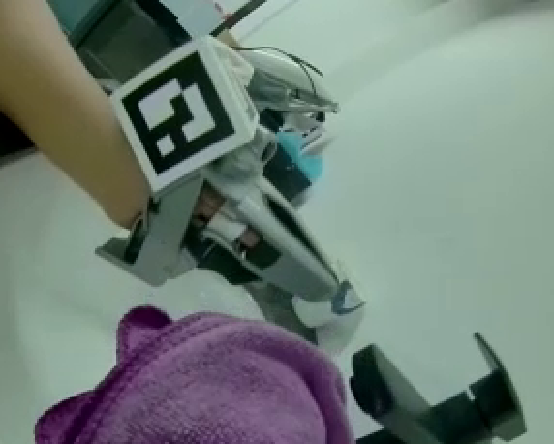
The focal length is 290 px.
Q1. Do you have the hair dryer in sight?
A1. No

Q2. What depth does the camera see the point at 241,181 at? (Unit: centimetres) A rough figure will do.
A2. 19 centimeters

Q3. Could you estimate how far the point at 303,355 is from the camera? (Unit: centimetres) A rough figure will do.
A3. 9 centimeters

